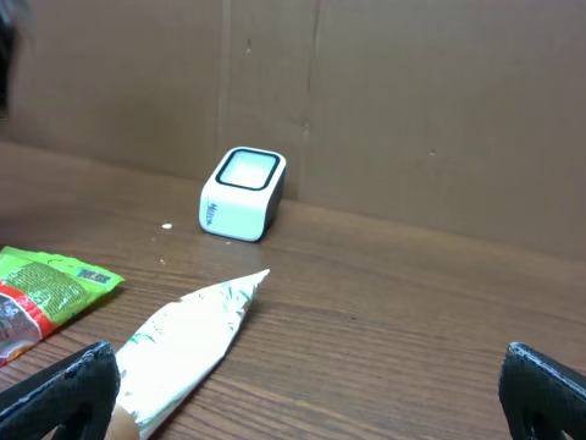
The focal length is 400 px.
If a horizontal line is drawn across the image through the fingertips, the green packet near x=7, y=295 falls above it.
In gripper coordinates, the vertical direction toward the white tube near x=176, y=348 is down.
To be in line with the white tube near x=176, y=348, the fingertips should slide 98 millimetres left.
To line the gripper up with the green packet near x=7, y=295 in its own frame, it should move 249 millimetres left and 122 millimetres down.
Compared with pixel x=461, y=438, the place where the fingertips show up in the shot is higher.
